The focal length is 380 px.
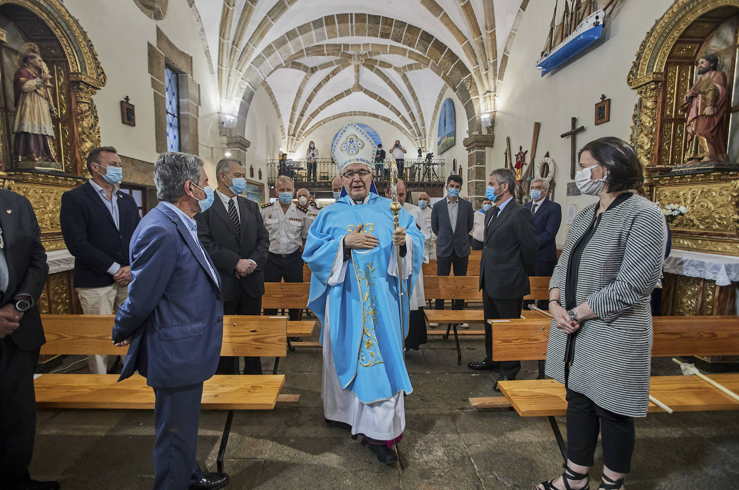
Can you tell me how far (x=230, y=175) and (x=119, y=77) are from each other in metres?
3.95

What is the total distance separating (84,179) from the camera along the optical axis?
4289 millimetres

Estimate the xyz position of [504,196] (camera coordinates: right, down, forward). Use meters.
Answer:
(1.17, -0.42, 3.26)

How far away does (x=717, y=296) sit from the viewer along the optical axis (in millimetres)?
3508

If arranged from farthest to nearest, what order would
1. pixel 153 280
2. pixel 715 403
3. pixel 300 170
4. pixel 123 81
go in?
1. pixel 300 170
2. pixel 123 81
3. pixel 715 403
4. pixel 153 280

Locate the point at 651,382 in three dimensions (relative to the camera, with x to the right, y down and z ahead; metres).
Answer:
(1.73, 0.85, 2.31)

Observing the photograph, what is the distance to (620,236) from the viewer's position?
61.6 inches

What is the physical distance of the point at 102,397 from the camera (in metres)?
2.25

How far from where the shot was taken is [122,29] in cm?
554

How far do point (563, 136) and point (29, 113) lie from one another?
7269mm

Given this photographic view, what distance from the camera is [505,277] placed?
3.20m

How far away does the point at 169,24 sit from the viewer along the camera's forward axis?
7102 mm

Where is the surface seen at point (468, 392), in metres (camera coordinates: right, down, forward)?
(0.81, 1.21, 3.09)

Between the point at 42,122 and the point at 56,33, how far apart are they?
1012 millimetres

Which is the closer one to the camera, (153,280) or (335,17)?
(153,280)

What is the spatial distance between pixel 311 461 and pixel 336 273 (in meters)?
1.11

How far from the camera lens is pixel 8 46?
12.2ft

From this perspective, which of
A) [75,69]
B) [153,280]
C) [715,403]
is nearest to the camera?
[153,280]

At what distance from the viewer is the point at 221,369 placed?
2.98 metres

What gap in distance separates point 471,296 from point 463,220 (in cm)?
118

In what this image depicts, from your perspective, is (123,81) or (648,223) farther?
(123,81)

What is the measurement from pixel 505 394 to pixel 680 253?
3148mm

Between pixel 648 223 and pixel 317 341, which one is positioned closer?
pixel 648 223
